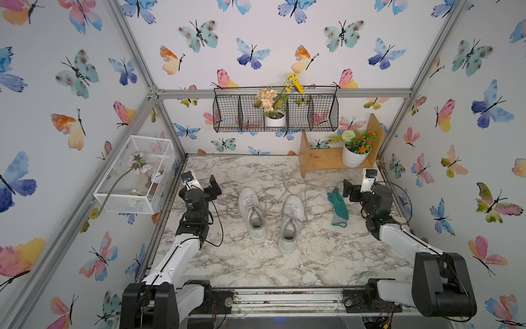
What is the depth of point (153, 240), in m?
0.959
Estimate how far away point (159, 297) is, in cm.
40.3
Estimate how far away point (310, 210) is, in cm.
100.2
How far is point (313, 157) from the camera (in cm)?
112.2
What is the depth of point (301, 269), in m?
0.831
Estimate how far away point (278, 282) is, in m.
0.803
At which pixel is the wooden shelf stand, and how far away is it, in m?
(311, 159), 1.130 m
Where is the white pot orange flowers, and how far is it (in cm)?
(356, 146), 99.9 cm
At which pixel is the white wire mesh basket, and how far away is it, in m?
(147, 163), 0.766 m
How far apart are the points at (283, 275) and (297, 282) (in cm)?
5.9
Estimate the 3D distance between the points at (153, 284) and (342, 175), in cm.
98.1
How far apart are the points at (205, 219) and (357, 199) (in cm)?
56.8
